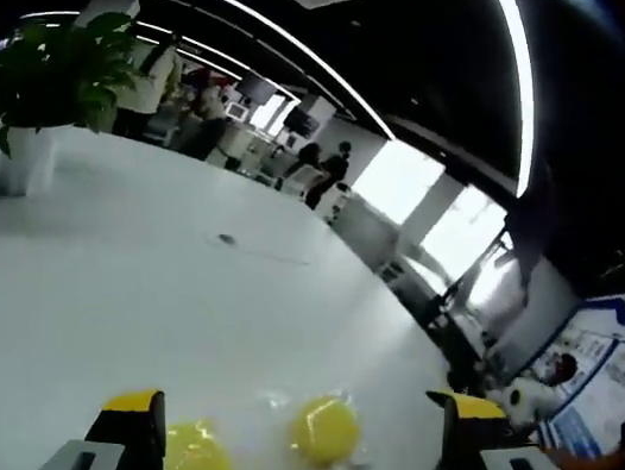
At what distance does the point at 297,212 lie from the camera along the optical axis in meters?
1.101

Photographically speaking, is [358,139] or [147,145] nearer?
[147,145]

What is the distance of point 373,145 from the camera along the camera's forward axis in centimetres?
568.7

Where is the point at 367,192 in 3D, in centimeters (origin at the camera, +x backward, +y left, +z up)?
(-565.1, -125.7, 100.2)

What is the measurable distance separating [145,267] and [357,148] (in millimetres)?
6173

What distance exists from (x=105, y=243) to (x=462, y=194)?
532.1 cm

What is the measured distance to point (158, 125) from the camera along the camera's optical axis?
2.095m

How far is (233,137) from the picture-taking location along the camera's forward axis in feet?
14.013

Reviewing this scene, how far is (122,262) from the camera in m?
0.276

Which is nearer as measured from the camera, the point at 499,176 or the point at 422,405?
the point at 422,405

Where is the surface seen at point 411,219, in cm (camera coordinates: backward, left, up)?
(-490.8, -202.7, 36.8)

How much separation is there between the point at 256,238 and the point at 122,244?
13.49 inches

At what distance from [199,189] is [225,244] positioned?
0.858ft

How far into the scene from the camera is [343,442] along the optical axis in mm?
200

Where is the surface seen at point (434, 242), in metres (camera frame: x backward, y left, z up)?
(-4.513, -2.365, -0.066)

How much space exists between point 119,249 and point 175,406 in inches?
9.56

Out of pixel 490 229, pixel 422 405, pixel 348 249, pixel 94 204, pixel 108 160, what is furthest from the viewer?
pixel 490 229

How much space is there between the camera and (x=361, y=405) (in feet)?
1.055

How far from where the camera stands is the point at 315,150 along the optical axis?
123.63 inches

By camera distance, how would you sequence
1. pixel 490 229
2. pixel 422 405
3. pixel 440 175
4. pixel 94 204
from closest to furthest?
pixel 94 204, pixel 422 405, pixel 490 229, pixel 440 175

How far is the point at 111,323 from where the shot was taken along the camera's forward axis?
0.195 meters

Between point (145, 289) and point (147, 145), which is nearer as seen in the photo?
point (145, 289)
